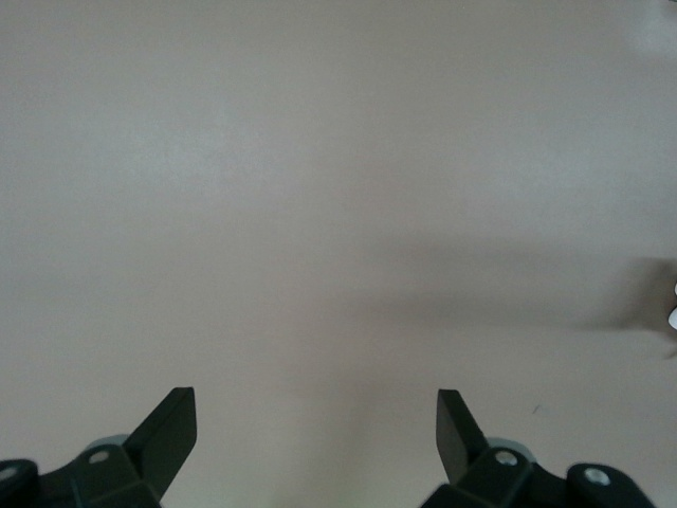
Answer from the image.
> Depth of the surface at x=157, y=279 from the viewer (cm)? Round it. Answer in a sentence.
The surface at x=157, y=279 sits 63cm from the camera.
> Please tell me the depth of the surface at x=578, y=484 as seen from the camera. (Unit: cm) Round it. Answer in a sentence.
The camera sees the surface at x=578, y=484 at a depth of 9cm.
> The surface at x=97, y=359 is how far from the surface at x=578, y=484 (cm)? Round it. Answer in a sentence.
The Euclidean distance from the surface at x=578, y=484 to the surface at x=97, y=359 measures 72cm.
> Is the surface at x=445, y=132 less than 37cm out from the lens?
no
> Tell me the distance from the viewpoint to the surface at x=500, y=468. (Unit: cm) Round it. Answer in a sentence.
The surface at x=500, y=468 appears at a camera distance of 10cm.
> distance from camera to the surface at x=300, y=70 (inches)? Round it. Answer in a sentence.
The range from the camera to the surface at x=300, y=70 is 23in.
